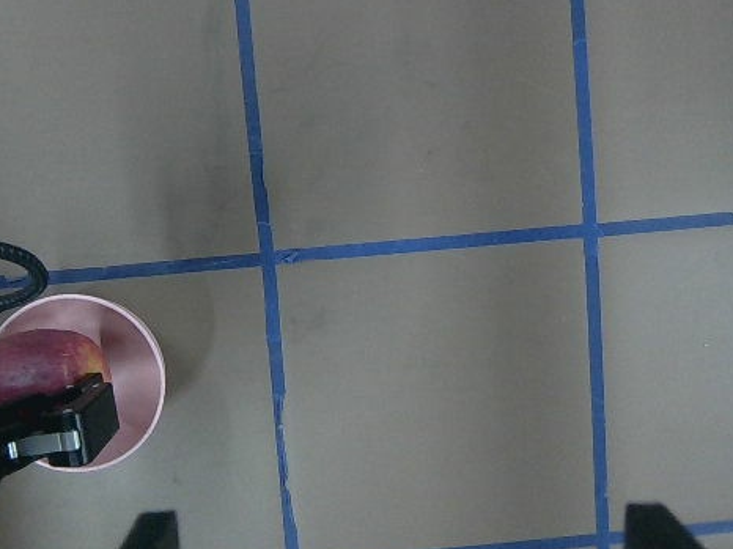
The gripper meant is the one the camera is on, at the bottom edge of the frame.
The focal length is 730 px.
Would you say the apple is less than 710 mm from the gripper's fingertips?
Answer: yes
